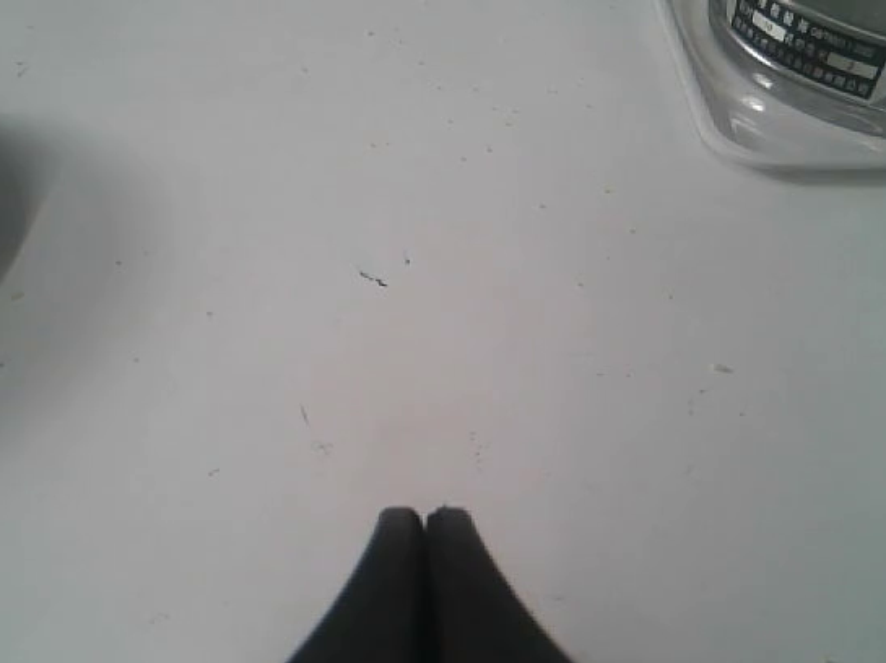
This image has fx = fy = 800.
gap fingertips the tray near (x=774, y=143)	0.318 m.
lateral correction for the sieve near (x=821, y=25)	Right.
sensor-to-sieve near (x=821, y=25) distance	0.342 m.
